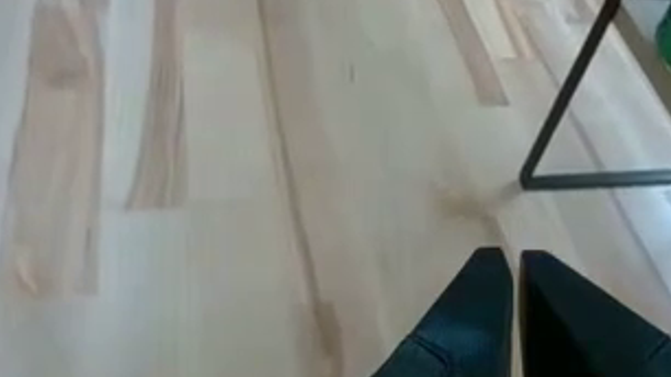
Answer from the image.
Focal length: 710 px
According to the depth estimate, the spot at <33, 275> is 368 mm from the camera.
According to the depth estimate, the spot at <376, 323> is 373 mm from the camera.
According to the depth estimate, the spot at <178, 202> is 405 mm from the camera.
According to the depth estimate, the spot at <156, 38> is 489 mm from the camera.
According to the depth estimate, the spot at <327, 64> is 499 mm from the camera.
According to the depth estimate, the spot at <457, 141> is 470 mm from the camera.
